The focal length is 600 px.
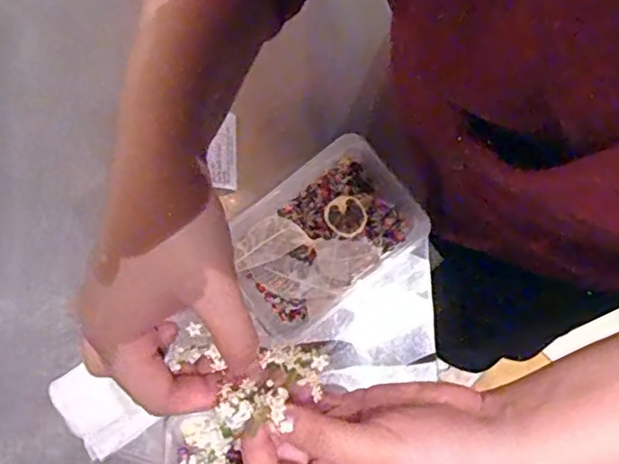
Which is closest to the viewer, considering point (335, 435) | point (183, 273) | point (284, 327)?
point (183, 273)

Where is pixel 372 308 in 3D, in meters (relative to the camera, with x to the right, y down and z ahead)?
(0.061, 0.073, 0.571)

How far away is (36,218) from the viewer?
0.607 m

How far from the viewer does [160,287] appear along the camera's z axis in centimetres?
25.2

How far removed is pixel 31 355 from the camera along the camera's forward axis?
587 millimetres

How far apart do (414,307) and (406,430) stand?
294 millimetres

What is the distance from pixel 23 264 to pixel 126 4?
30.8cm

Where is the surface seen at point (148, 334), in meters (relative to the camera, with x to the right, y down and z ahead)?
(-0.070, 0.045, 0.261)

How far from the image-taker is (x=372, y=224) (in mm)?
571

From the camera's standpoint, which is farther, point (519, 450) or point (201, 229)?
point (519, 450)

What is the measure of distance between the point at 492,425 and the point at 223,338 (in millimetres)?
141

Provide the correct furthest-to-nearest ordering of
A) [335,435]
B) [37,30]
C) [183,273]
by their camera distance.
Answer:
[37,30]
[335,435]
[183,273]

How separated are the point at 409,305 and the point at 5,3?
1.756ft

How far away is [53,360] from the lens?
586 mm

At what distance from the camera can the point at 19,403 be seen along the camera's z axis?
0.584 m

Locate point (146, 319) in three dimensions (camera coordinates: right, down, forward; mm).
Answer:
(-70, 38, 257)

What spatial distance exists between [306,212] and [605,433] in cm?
33.4

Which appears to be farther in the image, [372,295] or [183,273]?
[372,295]

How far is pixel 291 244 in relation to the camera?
0.561 m

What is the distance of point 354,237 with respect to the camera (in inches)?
22.39

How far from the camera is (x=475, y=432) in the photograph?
0.291m

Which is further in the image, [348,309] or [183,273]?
[348,309]

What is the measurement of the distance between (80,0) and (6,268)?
304 mm
